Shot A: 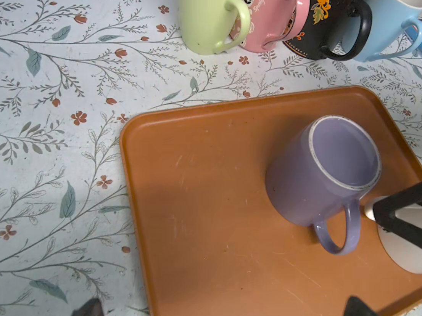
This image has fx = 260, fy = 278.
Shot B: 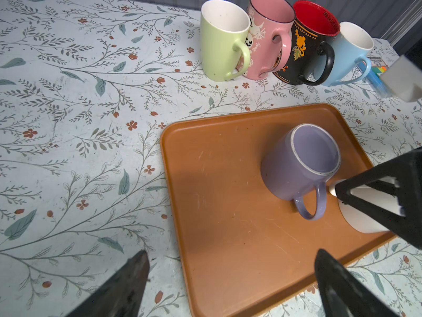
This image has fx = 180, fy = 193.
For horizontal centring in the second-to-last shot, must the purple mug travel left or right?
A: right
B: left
B
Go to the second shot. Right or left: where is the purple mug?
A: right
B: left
A
